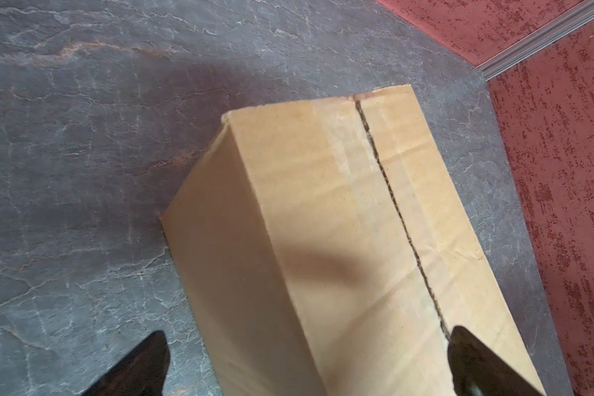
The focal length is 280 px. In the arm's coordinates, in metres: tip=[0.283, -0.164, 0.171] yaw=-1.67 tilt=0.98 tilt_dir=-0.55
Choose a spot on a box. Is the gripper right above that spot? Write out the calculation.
Box: pixel (332, 264)
Spot straight below the gripper: (291, 343)
Offset right in the image ≈ 0.011 m
Offset up in the image ≈ 0.025 m
Image right, in the arm's axes = (cos(yaw), sin(yaw)) = (cos(-1.67), sin(-1.67)) = (-0.099, -0.995)
Image up, in the arm's axes = (-sin(yaw), cos(yaw)) = (0.995, -0.099)
Move = offset right × image right + offset up × image up = 0.011 × (-0.099, -0.995) + 0.025 × (0.995, -0.099) = (0.024, -0.013) m
Target = tip + move = (0.283, -0.164) + (0.024, -0.013) = (0.307, -0.177) m
Length of the move = √(0.024² + (-0.013)²) = 0.027 m
Lined up (within 0.02 m)? 0.027 ≥ 0.02, so no
